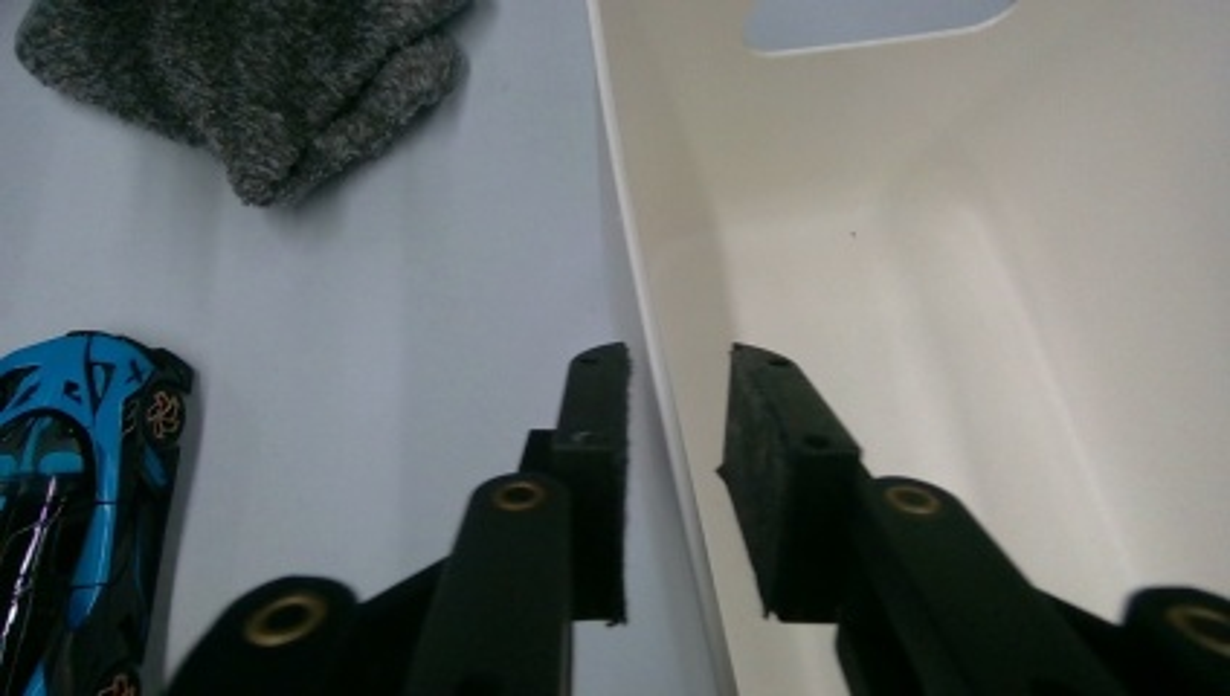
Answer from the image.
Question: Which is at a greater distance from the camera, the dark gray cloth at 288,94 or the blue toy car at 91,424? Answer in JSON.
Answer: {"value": "dark gray cloth"}

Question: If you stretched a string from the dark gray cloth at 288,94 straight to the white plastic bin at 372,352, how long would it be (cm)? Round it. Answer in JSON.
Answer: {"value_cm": 11}

